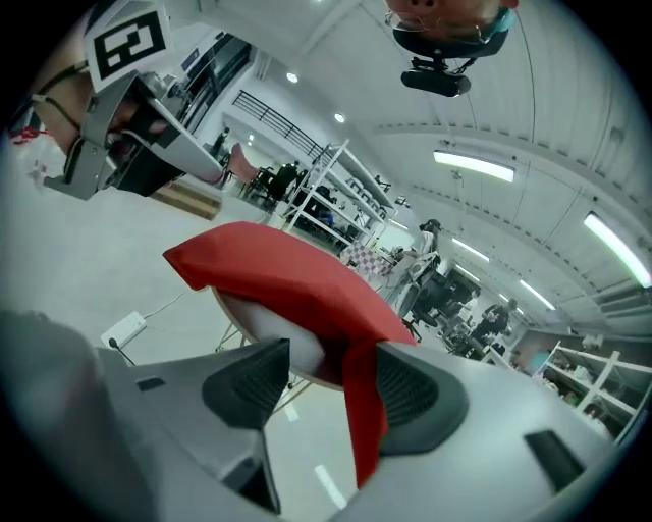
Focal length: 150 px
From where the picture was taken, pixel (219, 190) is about 6.8 ft away.
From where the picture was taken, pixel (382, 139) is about 8.6 ft away.
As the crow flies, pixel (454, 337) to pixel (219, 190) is 22.0 ft.
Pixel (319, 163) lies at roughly 8.0 ft from the camera.
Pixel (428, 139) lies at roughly 6.2 ft from the camera.
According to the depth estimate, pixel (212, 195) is 6.4 ft from the camera.
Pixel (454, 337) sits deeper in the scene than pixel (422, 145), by 4.7 ft.
